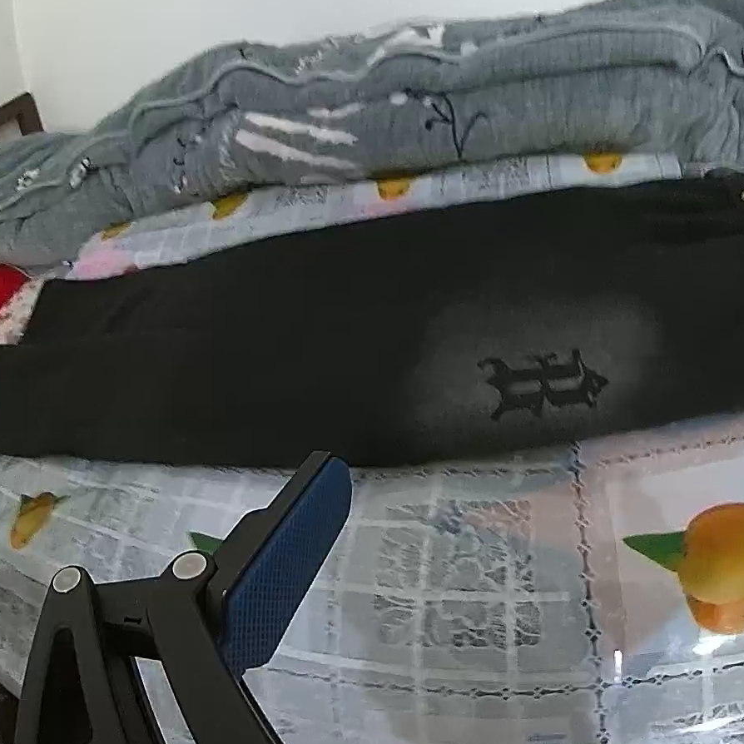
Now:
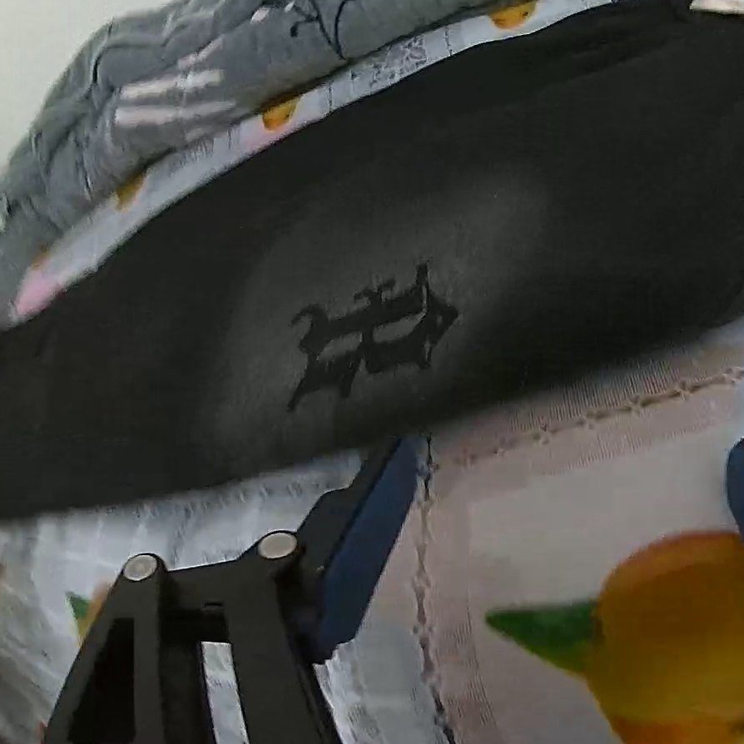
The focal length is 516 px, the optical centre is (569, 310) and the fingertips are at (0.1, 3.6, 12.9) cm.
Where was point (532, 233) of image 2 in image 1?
[651, 344]
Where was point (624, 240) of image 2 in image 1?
[703, 357]
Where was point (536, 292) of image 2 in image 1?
[662, 380]
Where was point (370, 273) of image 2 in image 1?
[536, 345]
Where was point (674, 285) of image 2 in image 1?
[729, 385]
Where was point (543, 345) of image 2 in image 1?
[659, 406]
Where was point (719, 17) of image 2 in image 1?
out of view
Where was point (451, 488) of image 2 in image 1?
[594, 477]
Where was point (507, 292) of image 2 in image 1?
[639, 376]
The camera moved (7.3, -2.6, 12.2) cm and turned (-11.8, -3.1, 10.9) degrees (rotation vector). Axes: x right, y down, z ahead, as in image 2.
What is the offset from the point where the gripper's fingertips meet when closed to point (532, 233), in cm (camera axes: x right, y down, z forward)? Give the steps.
In image 1: (651, 344)
Lens distortion: small
Without the rotation = (651, 344) rotated by (11.8, 3.1, -10.9) degrees = (676, 218)
Parallax in x = 676 - 532 = 144 px
Pixels from centre = 676 - 569 = 107 px
Depth = (focal length * move right - pixels from centre * move ahead) / parallax = (516 * 7.3 - 107 * 12.2) / 144 = (3766.8 - 1305.4) / 144 = 2461.4 / 144 = 17.1 cm
Right of the camera = (x - centre x) * depth / focal length = (532 - 569) * 17.1 / 516 = -1.2 cm
Down from the camera = (y - centre y) * depth / focal length = (233 - 310) * 17.1 / 516 = -2.6 cm
Offset = (right, down, depth) - fingertips = (-1.2, -2.6, 17.1) - (0.1, 3.6, 12.9) = (-1.3, -6.2, 4.2) cm
If I closed now, would that point be between the fingertips? no
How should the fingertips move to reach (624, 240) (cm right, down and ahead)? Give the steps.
In image 1: (703, 357)
Lens distortion: small
Without the rotation = (703, 357) rotated by (11.8, 3.1, -10.9) degrees = (731, 221)
Parallax in x = 731 - 624 = 107 px
Pixels from centre = 731 - 569 = 162 px
Depth = (focal length * move right - pixels from centre * move ahead) / parallax = (516 * 7.3 - 162 * 12.2) / 107 = (3766.8 - 1976.4) / 107 = 1790.4 / 107 = 16.7 cm
Right of the camera = (x - centre x) * depth / focal length = (624 - 569) * 16.7 / 516 = 1.8 cm
Down from the camera = (y - centre y) * depth / focal length = (240 - 310) * 16.7 / 516 = -2.3 cm
Offset = (right, down, depth) - fingertips = (1.8, -2.3, 16.7) - (0.1, 3.6, 12.9) = (1.7, -5.9, 3.8) cm
If I closed now, would that point be between the fingertips? no
